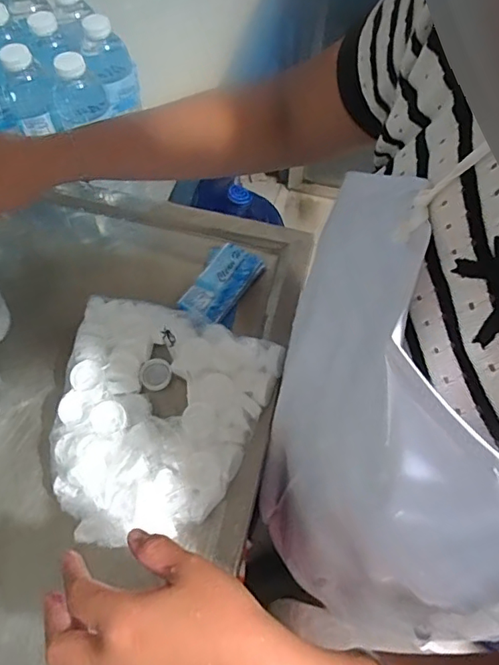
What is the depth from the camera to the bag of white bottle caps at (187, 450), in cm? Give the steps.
Opposite edges: (181, 310), (118, 547)
Actual span across the view ≈ 23.4 cm
Span in the image = √((181 - 118)² + (547 - 310)²) = 245 px
Focal length ≈ 500 px
Distance = focal length · actual span / span in the image = 500 · 23.4 / 245 = 47.8 cm
